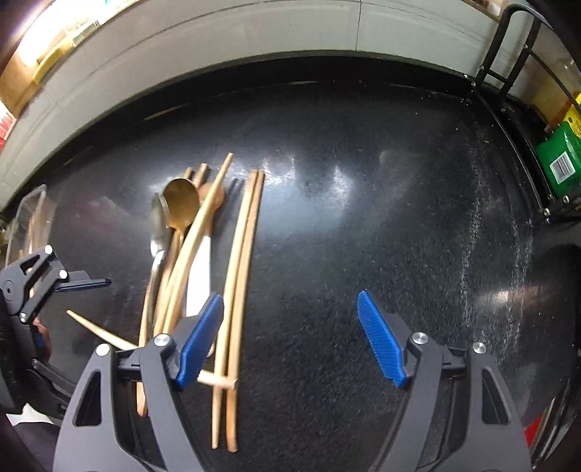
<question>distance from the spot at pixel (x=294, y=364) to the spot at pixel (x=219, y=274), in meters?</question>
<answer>0.085 m.</answer>
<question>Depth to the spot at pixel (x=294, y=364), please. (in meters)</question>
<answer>0.136 m.</answer>
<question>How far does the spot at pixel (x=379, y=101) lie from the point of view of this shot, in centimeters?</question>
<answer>21.1 cm.</answer>
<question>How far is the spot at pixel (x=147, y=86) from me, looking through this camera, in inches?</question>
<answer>7.8 in.</answer>
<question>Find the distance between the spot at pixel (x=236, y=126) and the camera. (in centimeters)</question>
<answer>20.7 cm.</answer>
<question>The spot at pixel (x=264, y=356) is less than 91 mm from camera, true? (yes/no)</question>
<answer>No.</answer>
